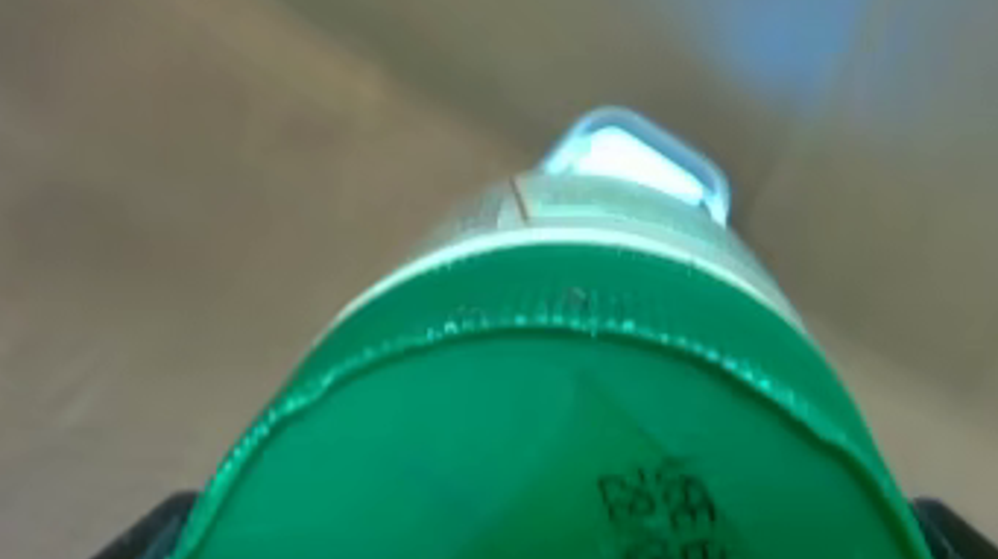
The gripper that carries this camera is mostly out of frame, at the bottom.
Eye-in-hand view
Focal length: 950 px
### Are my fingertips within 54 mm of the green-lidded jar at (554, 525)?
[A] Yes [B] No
A

